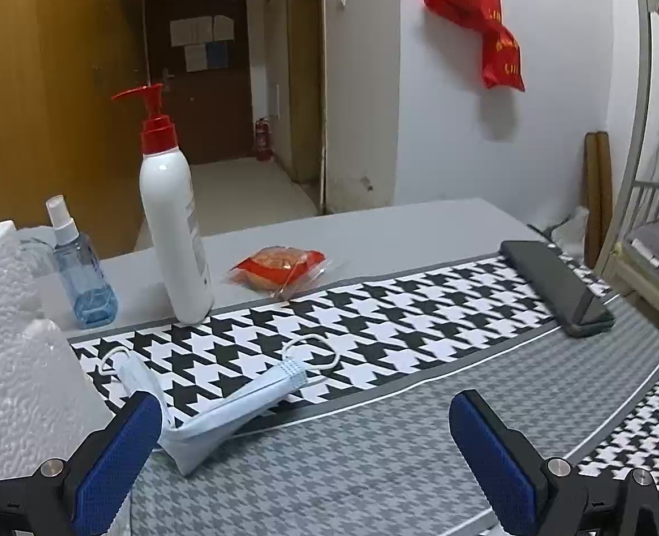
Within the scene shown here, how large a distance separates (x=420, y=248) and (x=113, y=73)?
2.286 meters

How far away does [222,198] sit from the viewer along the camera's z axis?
2621mm

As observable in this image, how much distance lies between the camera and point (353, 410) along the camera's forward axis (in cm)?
21.8

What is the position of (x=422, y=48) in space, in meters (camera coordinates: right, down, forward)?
(0.357, -0.819, 1.079)

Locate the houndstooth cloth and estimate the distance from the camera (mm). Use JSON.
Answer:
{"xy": [415, 317], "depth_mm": 298}

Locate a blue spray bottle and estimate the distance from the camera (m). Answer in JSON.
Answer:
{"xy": [84, 271], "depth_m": 0.257}

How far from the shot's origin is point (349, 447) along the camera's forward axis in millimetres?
193

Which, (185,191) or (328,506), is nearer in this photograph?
(328,506)

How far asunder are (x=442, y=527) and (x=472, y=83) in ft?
4.902

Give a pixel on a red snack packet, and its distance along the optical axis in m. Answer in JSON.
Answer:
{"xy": [279, 266], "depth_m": 0.323}

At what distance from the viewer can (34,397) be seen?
0.296 ft

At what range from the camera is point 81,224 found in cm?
116.4

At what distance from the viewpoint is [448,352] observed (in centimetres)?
26.1

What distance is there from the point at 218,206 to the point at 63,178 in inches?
58.59

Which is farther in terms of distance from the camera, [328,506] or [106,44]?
[106,44]

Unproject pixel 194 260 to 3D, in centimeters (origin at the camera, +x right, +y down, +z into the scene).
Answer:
(-10.8, -0.7, 26.5)

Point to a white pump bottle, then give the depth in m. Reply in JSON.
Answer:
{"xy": [175, 232], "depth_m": 0.241}

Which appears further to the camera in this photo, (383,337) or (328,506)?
(383,337)

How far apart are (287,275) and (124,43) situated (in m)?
2.753

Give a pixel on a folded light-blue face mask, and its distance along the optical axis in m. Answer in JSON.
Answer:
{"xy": [234, 407], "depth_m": 0.169}

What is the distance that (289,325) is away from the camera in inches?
11.33

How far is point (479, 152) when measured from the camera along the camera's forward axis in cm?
139.0

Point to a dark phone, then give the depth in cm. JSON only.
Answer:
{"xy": [556, 288], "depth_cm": 31.6}
